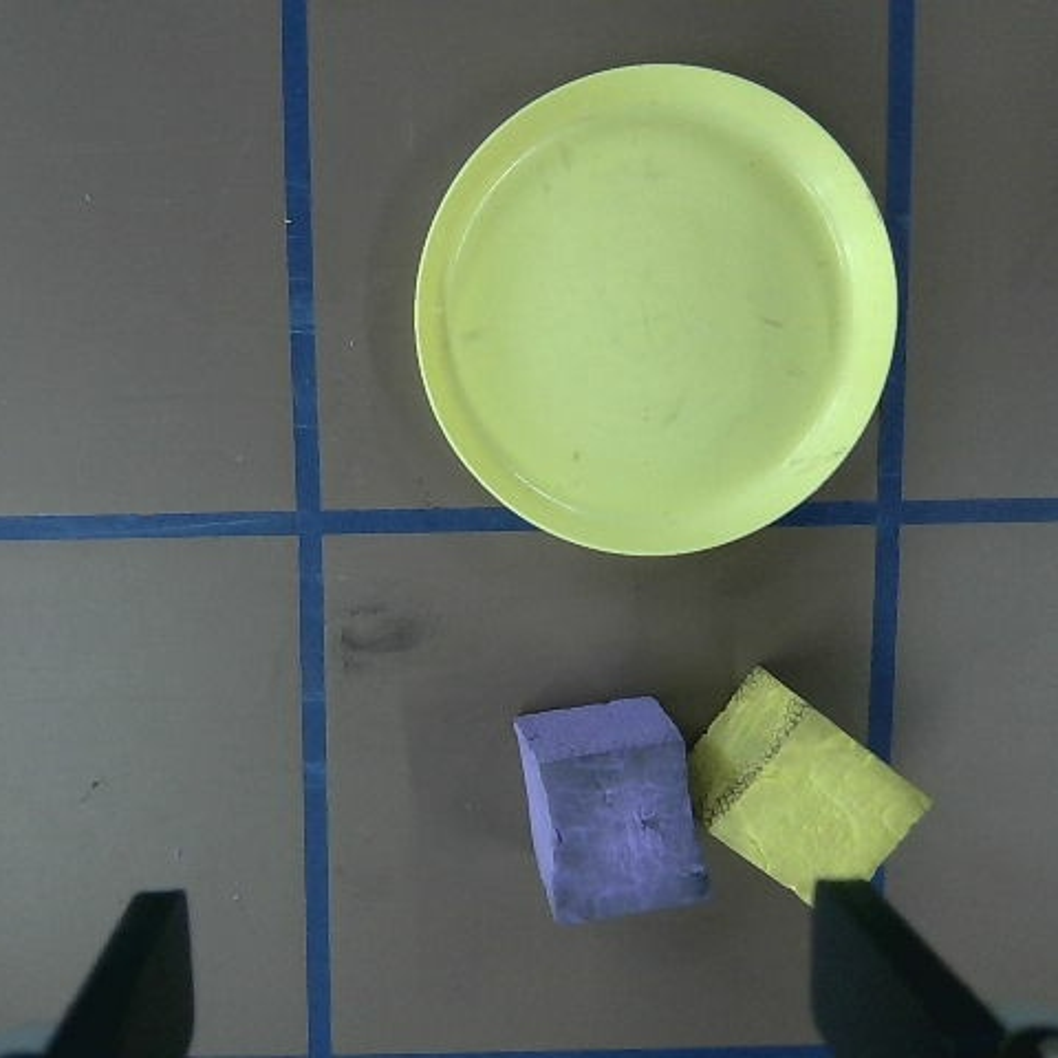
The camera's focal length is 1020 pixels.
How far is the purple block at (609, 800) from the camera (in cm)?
39.0
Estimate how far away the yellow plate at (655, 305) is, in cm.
38.4
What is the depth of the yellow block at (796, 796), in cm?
36.9
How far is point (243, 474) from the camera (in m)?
0.413
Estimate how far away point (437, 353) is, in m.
0.398
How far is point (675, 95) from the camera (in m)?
0.385
